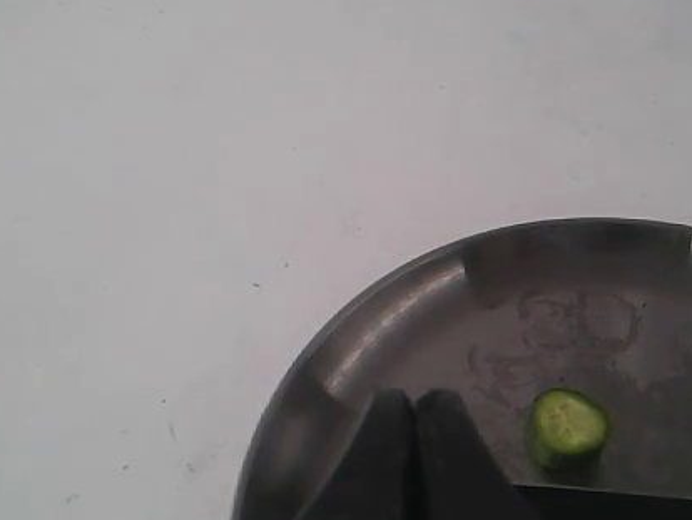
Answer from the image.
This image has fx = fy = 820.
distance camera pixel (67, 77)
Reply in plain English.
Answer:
Pixel (67, 77) has a depth from the camera of 17.1 inches.
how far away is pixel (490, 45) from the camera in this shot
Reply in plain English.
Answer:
Pixel (490, 45) lies at roughly 18.0 inches from the camera.
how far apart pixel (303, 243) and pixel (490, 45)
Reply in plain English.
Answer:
Measured in 3D, the distance from pixel (303, 243) to pixel (490, 45) is 7.6 inches.
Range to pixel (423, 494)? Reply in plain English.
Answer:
Pixel (423, 494) is at a depth of 3.5 inches.
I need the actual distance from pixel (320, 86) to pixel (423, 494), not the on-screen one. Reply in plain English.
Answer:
Going straight from pixel (320, 86) to pixel (423, 494) covers 14.1 inches.
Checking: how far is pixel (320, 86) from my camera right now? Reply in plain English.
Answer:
The distance from the camera to pixel (320, 86) comes out to 16.8 inches.
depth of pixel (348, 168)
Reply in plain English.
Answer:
From the viewpoint of this photo, pixel (348, 168) is 14.7 inches away.
